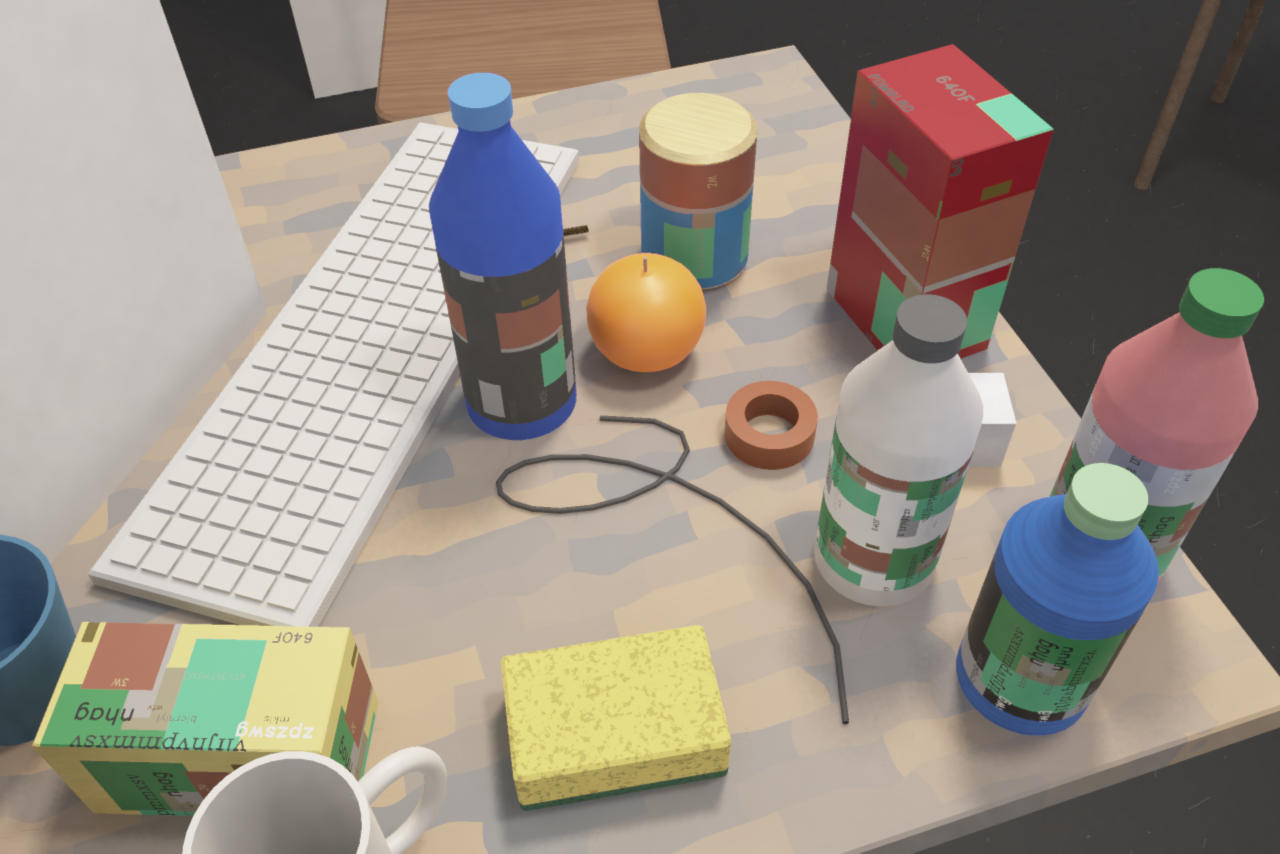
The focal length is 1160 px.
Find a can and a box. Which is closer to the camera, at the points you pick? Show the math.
Can: pixel (698, 184), depth: about 71.0 cm
Box: pixel (199, 709), depth: about 50.2 cm
Depths: 50.2 < 71.0
Closer to the camera: box
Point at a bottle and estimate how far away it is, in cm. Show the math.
Location: (898, 458)
Edge pixels: (834, 429), (966, 469)
Size in the image = sqrt((966 - 834)^2 + (469 - 429)^2) = 138 px
True size: about 6.4 cm
Distance from the camera = focal length * true size / size in the image = 1160 * 6.4 / 138 = 53.8 cm
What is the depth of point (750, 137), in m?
0.711
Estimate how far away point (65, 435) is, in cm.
62.6
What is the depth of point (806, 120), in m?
0.908
